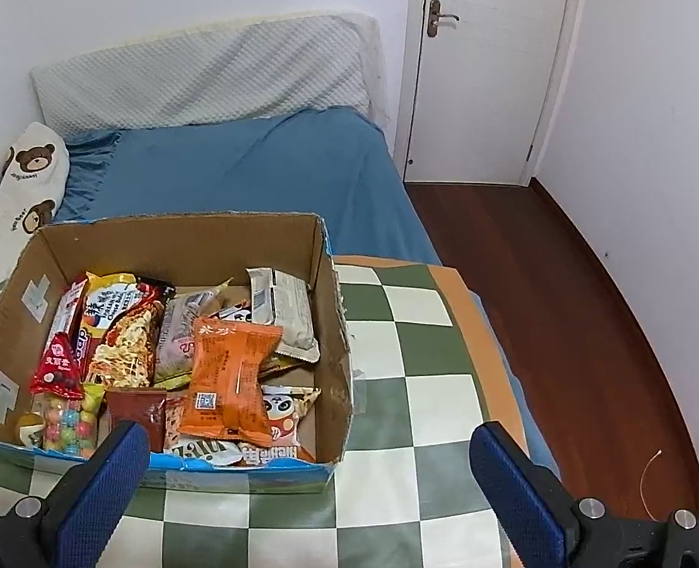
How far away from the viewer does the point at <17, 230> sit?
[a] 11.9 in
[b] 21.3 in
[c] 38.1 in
c
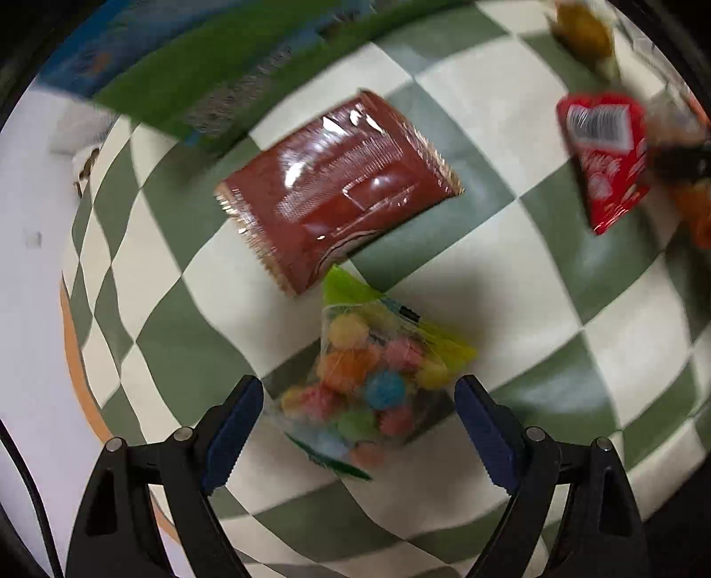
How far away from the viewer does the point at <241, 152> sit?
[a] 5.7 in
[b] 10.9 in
a
